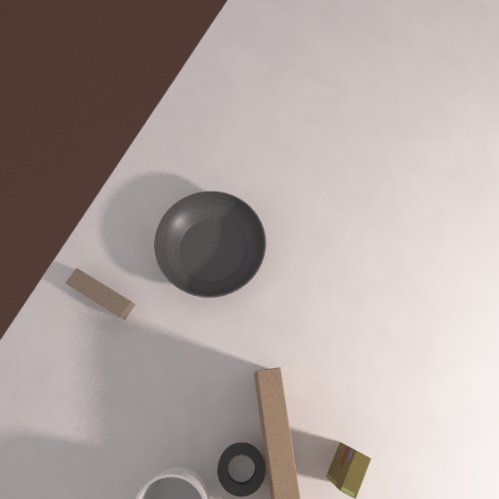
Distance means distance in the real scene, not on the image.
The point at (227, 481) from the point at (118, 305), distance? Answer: 24.6 cm
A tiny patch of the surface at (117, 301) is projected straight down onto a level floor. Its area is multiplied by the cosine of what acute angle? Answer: 0°
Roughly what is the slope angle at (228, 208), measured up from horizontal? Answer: 45°
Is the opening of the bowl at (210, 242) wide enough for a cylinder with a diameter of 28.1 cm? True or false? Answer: false
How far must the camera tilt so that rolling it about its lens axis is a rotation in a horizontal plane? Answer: 17°
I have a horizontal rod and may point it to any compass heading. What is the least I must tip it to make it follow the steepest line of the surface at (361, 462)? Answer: 0°
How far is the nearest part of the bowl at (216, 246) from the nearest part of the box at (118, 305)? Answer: 5.3 cm
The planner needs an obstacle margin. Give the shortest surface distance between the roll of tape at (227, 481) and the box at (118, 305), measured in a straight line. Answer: 20.3 cm
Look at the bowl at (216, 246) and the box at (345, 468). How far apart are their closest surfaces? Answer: 21.8 cm
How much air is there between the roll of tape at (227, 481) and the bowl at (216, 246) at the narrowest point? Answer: 17.4 cm
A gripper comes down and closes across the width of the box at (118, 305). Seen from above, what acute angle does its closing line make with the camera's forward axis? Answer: 31°
